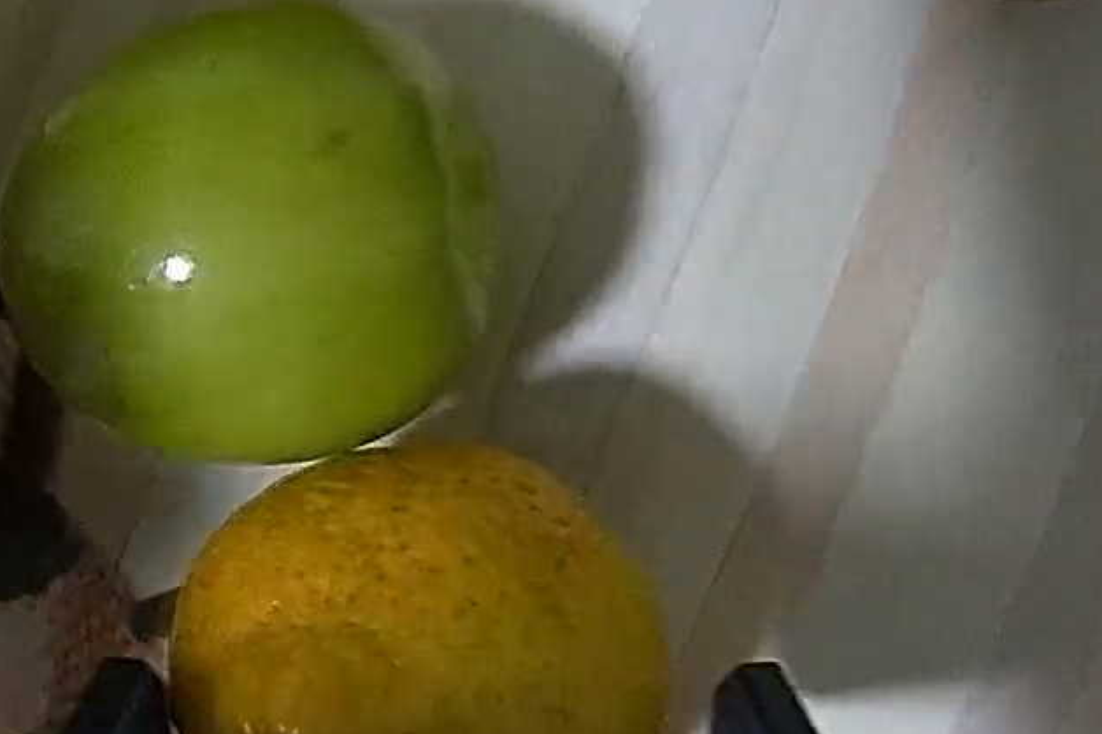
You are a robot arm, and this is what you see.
If the camera pans steadily, which direction, left or right, keeps the green apple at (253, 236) in view the longest?
Options: right | left
=> left
If a wiper moved rightward across the whole photo, which would it pass later, the green apple or the lemon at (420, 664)?
Options: the green apple | the lemon
=> the lemon
Using top-left origin pixel coordinates, which of the lemon or the green apple has the maximum vertical coordinate?
Options: the lemon | the green apple
=> the lemon
